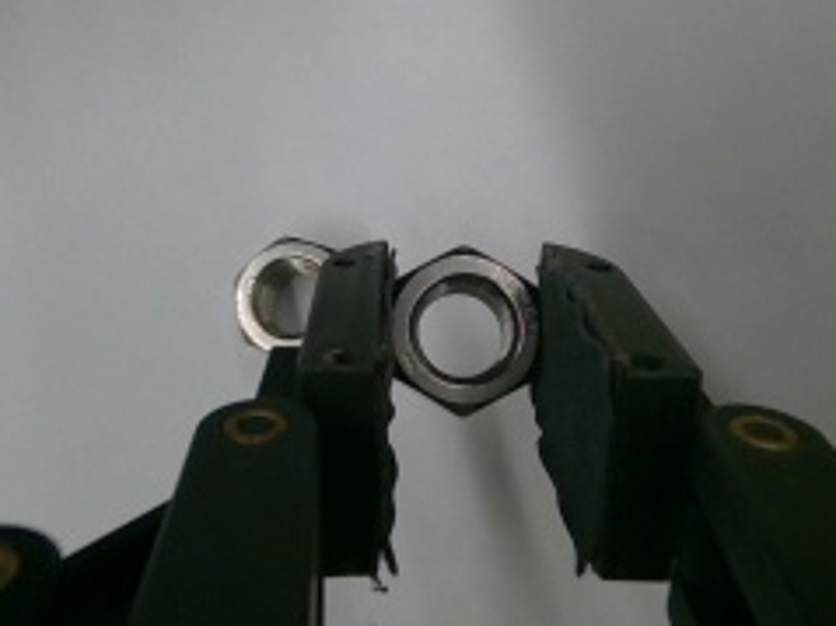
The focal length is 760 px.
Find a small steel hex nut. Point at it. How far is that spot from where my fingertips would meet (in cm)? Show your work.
Where the fingertips would meet: pixel (446, 306), depth ≈ 11.2 cm
Small steel hex nut: pixel (292, 257), depth ≈ 14.2 cm
Forward = object depth - fingertip depth = 14.2 - 11.2 = 3.0 cm
Right of the fingertips ≈ -2.6 cm
Down from the fingertips ≈ -0.7 cm
Total distance = √(forward² + right² + down²) = √(3.0² + (-2.6)² + (-0.7)²) = 4.0 cm
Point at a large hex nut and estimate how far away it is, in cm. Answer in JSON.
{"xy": [463, 274], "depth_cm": 10.8}
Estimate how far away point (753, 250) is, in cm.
14.0
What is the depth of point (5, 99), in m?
0.167
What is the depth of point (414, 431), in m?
0.139
